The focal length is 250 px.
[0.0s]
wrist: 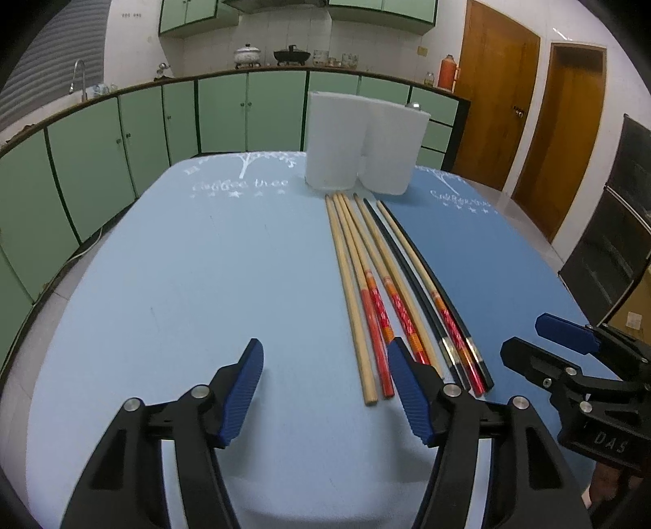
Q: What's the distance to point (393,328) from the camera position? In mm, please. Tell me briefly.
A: 161 millimeters or so.
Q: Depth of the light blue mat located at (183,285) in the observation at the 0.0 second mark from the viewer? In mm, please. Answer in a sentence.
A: It's roughly 169 millimeters from the lens.
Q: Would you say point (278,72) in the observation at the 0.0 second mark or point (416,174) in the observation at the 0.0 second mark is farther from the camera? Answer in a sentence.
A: Point (278,72) in the observation at the 0.0 second mark is further.
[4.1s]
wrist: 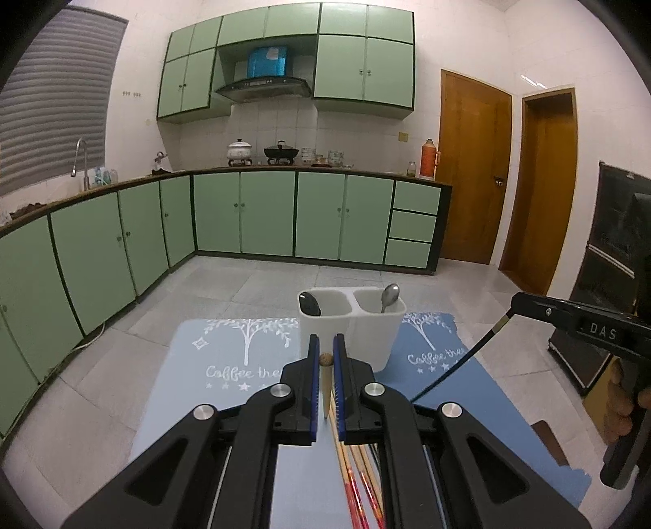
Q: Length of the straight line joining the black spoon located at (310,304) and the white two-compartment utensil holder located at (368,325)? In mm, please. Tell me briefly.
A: Close to 88 millimeters.
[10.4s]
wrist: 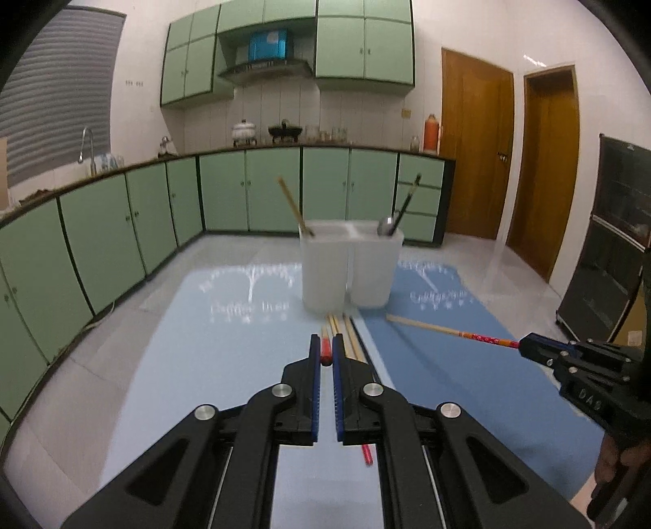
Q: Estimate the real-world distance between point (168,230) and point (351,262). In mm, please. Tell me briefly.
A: 1746 millimeters or so.
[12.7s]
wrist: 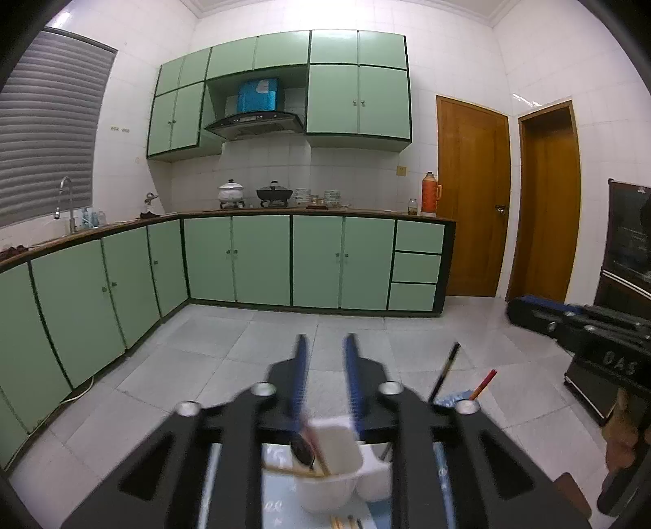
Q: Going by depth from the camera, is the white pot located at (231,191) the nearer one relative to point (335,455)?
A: no
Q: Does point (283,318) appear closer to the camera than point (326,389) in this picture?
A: no
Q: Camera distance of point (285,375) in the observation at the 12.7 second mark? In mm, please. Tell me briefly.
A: Maybe 93 millimeters.
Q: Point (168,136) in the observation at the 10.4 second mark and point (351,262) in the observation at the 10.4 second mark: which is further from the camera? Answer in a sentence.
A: It's point (168,136) in the observation at the 10.4 second mark.
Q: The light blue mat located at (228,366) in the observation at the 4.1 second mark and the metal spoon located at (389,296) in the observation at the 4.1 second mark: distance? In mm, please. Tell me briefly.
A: Just about 280 millimeters.
